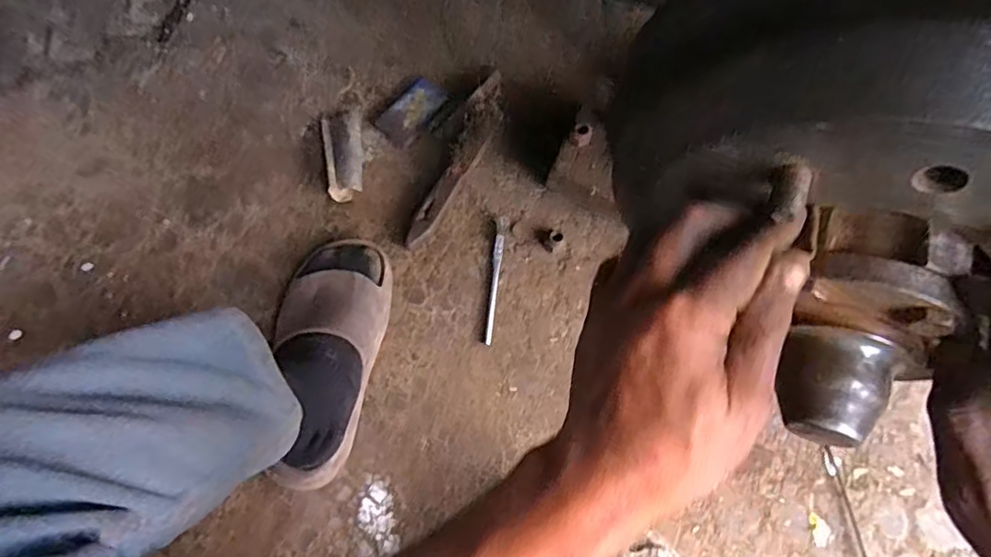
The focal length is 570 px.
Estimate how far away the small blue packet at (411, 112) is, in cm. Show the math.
Edges: (386, 138), (439, 86)
Physical size across the line of sight: about 10.3 cm
Size in pixels = sqrt((439 - 386)^2 + (138 - 86)^2) = 74 px
Distance = focal length * physical size / size in pixels = 570 * 10.3 / 74 = 79.3 cm
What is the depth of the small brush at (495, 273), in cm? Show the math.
Edges: (500, 216), (488, 346)
Physical size across the line of sight: about 16.5 cm
Size in pixels = sqrt((500 - 488)^2 + (346 - 216)^2) = 131 px
Distance = focal length * physical size / size in pixels = 570 * 16.5 / 131 = 71.8 cm
